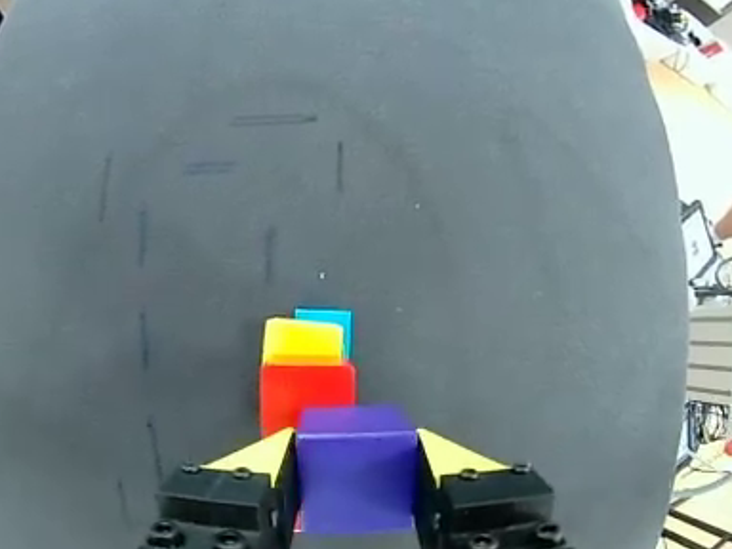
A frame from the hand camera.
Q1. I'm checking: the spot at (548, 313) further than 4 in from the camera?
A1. yes

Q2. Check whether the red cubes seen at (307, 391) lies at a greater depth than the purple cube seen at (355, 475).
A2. yes

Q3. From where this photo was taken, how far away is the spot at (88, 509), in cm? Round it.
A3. 20 cm

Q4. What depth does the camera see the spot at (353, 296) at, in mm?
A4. 247 mm

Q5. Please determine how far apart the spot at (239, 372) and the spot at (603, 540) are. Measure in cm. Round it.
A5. 35 cm

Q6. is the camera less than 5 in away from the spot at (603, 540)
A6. no

